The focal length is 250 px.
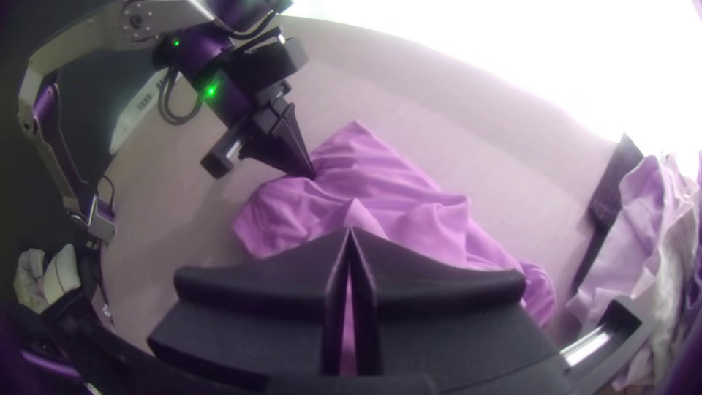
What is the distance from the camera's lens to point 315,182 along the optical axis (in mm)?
246

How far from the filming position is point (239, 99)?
0.190 m

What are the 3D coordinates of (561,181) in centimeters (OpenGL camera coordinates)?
(22.7, -1.5, -20.0)

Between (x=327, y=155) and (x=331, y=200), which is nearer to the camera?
(x=331, y=200)

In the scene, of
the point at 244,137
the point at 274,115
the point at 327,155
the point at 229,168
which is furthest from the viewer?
the point at 327,155

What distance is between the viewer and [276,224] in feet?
0.715

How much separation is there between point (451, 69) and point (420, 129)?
0.119 metres

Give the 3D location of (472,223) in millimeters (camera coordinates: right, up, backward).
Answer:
(105, -49, -197)

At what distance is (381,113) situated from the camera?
0.304m

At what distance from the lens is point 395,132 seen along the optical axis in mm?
284

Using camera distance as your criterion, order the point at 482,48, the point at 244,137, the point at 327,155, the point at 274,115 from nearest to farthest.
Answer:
1. the point at 244,137
2. the point at 274,115
3. the point at 327,155
4. the point at 482,48

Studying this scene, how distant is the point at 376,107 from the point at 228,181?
0.220m

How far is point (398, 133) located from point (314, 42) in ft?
0.924

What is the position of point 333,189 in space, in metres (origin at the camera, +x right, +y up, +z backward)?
(-0.017, -0.020, -0.235)

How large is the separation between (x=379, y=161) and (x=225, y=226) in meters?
0.202

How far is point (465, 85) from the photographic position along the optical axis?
0.295 metres

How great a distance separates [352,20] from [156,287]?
1.967 ft

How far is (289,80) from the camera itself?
0.389 metres

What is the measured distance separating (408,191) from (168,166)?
0.420 meters

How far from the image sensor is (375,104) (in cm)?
31.4

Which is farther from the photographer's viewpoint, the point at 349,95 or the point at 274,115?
the point at 349,95

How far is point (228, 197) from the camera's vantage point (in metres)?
0.298
